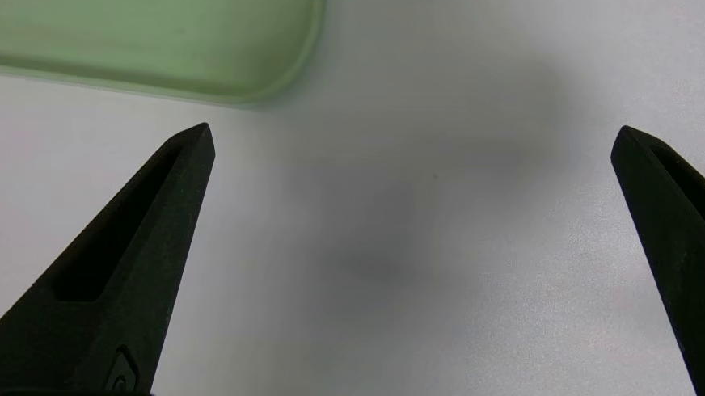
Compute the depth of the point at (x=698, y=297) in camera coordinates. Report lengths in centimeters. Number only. 8.4
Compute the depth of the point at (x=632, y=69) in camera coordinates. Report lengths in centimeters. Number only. 17.1
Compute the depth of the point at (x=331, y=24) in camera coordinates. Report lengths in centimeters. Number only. 19.4
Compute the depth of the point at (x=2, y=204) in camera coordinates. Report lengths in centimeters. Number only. 25.1
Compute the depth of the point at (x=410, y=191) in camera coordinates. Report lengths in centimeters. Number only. 19.8
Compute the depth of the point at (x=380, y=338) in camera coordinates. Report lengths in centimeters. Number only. 21.3
